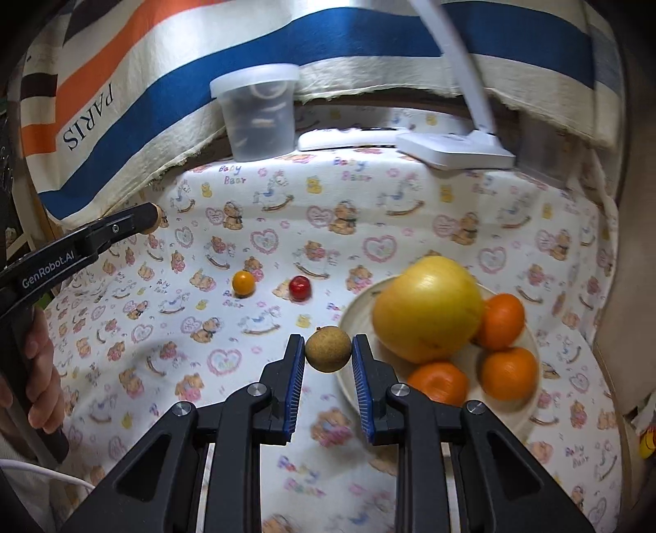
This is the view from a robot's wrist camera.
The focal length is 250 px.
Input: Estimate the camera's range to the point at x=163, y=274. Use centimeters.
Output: It's about 33.0 centimeters away.
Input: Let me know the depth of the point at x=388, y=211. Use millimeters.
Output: 243 millimeters, roughly.
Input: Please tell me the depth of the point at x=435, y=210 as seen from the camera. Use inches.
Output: The camera is 9.1 inches from the point at x=435, y=210.
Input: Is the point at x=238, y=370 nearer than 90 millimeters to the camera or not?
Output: No
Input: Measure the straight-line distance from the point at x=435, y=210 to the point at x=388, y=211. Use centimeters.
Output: Just about 4.8 centimeters.
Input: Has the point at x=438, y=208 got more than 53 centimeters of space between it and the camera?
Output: No
